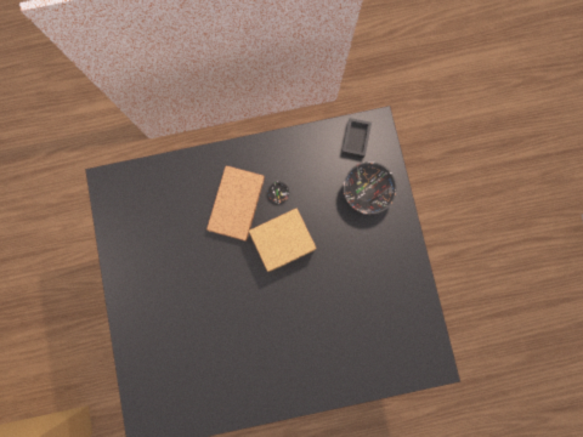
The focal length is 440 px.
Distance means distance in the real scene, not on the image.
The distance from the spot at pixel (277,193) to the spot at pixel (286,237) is 14 cm.
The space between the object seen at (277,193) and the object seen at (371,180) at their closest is 14 cm.
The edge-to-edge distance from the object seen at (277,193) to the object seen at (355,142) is 17 cm.
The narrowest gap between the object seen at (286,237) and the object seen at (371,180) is 12 cm.
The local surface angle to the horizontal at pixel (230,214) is 0 deg.
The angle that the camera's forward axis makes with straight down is 8 deg.
